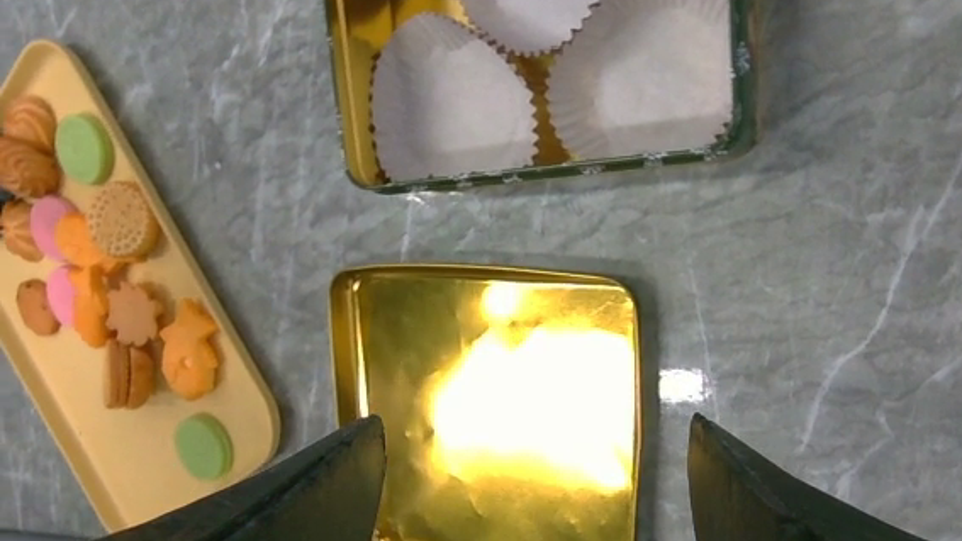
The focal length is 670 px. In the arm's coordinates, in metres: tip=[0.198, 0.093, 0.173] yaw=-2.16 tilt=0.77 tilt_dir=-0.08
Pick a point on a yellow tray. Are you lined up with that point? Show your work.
Yellow tray: at (499, 375)
Spot straight below the gripper: (707, 317)
Gap right in the picture ≈ -0.105 m
Gap up in the picture ≈ -0.038 m
Picture right, in the arm's axes = (cos(yaw), sin(yaw)) = (cos(-2.16), sin(-2.16)) = (-0.556, -0.831)
Picture up, in the arm's axes = (-sin(yaw), cos(yaw)) = (0.831, -0.556)
Move = gap right × picture right + gap up × picture up = -0.105 × (-0.556, -0.831) + (-0.038) × (0.831, -0.556) = (0.027, 0.108) m
Target = tip + move = (0.198, 0.093) + (0.027, 0.108) = (0.225, 0.201) m
Distance to move = √(0.027² + 0.108²) = 0.111 m
Lined up (within 0.02 m)? 0.111 ≥ 0.02, so no
